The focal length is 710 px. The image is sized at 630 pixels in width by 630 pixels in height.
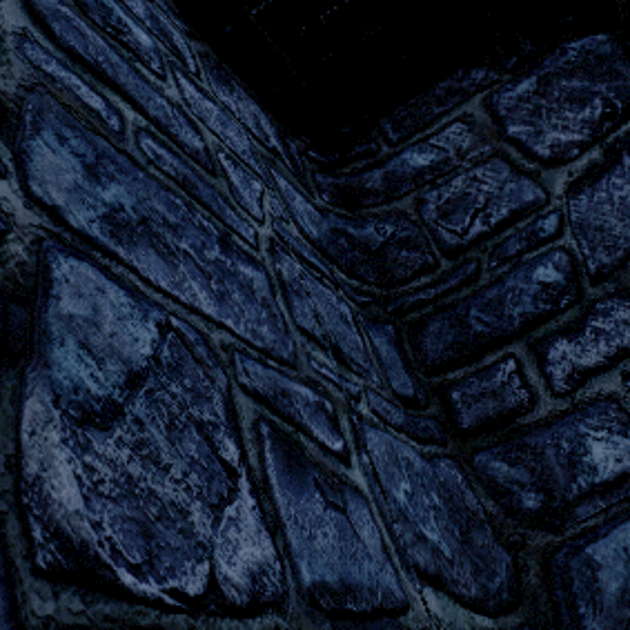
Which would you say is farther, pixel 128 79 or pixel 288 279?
pixel 288 279

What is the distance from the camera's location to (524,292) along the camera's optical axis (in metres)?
4.01

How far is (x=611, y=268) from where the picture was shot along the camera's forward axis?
150 inches

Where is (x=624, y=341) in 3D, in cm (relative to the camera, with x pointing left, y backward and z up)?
(-166, -364, -14)

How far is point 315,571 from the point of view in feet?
6.38

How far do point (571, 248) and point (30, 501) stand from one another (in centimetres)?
342

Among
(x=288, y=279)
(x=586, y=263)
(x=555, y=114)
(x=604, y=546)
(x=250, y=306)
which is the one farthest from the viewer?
(x=555, y=114)

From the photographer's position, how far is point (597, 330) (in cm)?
373

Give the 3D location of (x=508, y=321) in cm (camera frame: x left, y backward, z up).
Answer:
(-113, -400, -3)

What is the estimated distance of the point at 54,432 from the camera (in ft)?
4.49

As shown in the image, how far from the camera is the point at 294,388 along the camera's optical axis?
2497mm

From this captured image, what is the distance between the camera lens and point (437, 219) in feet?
14.7

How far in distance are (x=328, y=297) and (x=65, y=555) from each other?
2.37m

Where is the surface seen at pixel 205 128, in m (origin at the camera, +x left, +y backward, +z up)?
(0.46, -3.20, 0.84)

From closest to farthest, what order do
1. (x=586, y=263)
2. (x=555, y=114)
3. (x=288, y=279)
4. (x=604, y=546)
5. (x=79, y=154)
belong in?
(x=79, y=154) < (x=288, y=279) < (x=604, y=546) < (x=586, y=263) < (x=555, y=114)

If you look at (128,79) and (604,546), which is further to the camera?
(604,546)

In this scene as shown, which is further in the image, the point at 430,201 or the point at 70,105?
the point at 430,201

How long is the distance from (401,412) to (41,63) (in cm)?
226

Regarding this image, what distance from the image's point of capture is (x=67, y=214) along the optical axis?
5.90ft

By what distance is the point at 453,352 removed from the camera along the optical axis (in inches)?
160

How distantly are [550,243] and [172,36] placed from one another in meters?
2.34

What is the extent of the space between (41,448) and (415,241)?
345cm

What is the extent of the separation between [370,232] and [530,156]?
1.13 m
